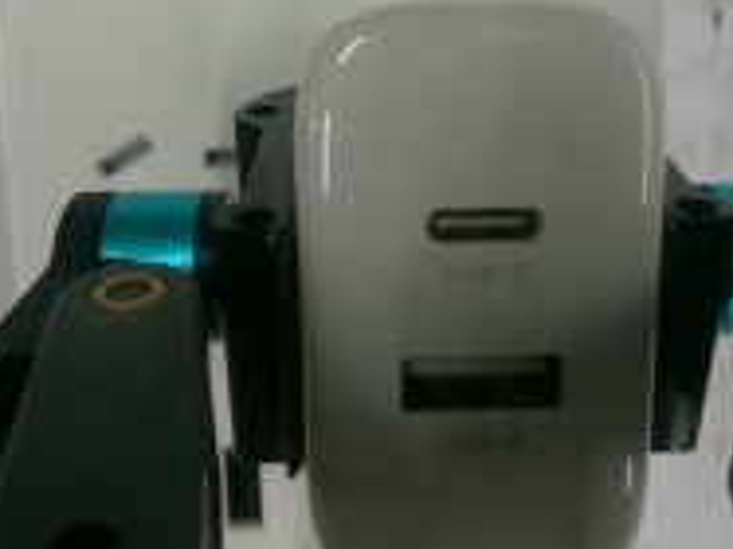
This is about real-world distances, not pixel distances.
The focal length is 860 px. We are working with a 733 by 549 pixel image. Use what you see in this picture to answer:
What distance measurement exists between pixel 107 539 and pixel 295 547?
3.09 inches

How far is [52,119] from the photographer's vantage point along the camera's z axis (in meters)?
0.11

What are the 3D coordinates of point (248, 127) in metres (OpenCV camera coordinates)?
(-0.015, -0.019, 0.106)

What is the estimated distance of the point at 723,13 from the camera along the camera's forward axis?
0.441 feet

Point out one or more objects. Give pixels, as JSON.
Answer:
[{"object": "white USB charger", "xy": [480, 296]}]

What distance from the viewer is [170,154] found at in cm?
11.1

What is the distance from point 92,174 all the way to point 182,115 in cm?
1.4

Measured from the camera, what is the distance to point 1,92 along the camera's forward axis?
10.9 cm

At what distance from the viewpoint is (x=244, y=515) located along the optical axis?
0.408 ft

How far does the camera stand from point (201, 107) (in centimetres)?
10.9

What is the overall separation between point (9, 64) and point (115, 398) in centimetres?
6.6

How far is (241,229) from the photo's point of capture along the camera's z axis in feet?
0.26

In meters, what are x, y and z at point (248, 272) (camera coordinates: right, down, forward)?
(-0.011, 0.000, 0.077)

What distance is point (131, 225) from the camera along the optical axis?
3.12 inches
